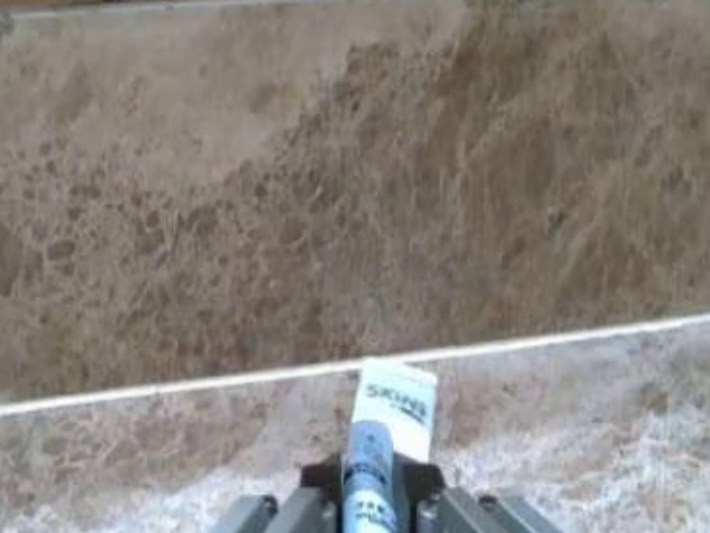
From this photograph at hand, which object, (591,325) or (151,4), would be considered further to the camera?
(591,325)

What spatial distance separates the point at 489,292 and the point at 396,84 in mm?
86

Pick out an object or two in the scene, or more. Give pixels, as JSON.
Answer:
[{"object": "small blue-marked tube", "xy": [377, 472]}]

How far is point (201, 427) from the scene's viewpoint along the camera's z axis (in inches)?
10.09

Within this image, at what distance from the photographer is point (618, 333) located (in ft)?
0.99

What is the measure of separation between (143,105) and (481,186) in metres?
0.14

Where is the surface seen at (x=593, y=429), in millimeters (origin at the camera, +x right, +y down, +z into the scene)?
(96, 50, 256)

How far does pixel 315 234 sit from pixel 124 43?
92 mm

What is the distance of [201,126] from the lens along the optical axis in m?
0.24

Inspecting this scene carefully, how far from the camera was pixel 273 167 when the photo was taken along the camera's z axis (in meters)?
0.25

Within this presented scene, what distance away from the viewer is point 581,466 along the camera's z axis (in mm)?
240

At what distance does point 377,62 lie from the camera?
24.3 centimetres

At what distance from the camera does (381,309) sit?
0.917 ft

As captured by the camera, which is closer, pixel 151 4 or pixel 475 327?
pixel 151 4

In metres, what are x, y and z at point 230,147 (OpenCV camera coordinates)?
(-0.049, -0.035, 0.244)

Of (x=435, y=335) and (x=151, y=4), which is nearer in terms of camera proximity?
(x=151, y=4)

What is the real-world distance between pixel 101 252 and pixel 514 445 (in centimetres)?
17.4

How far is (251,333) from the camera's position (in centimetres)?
27.3
